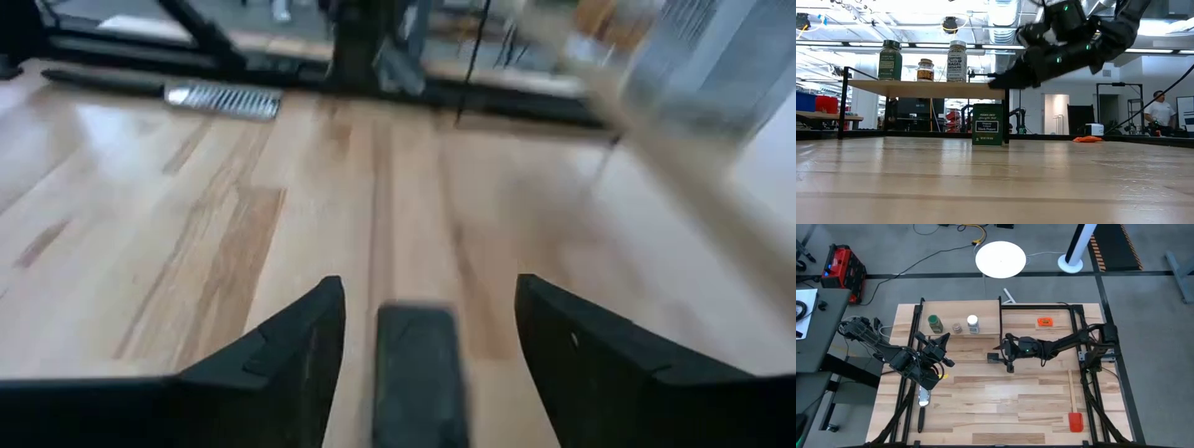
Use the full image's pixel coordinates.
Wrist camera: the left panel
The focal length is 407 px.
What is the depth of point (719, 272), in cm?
33.4
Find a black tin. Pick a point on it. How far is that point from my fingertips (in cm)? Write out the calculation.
Where the fingertips would meet: at (435, 294), depth ≈ 10.9 cm
Black tin: at (417, 372), depth ≈ 13.5 cm
Forward = object depth − fingertip depth = 13.5 − 10.9 = 2.6 cm
Right of the fingertips ≈ -0.3 cm
Down from the fingertips ≈ 3.1 cm
Straight-line distance = √(forward² + right² + down²) = √(2.6² + (-0.3)² + 3.1²) = 4.1 cm
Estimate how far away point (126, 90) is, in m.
0.42
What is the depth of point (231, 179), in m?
0.34
